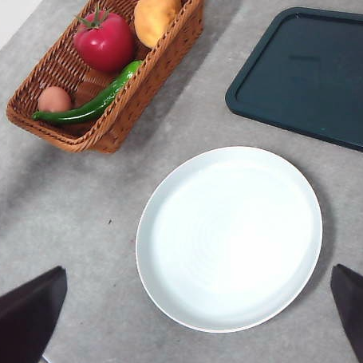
- I need to know whether the green pepper at (89,104) is less than 28 cm from the hand's fingertips.
- no
- In this wrist-cam shot, is the tomato at (105,42) right of the fingers?
- no
- Need the left-right offset of the yellow-orange fruit at (154,16) wrt the fingertips. No need to be exact. Reply in plain English.
- From here, 6 cm left.
- From fingertips to the dark green tray at (352,80), what's the distance? No need to be exact. Reply in plain English.
- Looks like 34 cm.
- The tomato at (105,42): how far above or below the gripper axis, as the wrist camera sees it? No need to be exact. Reply in plain English.
- I'd say 8 cm up.
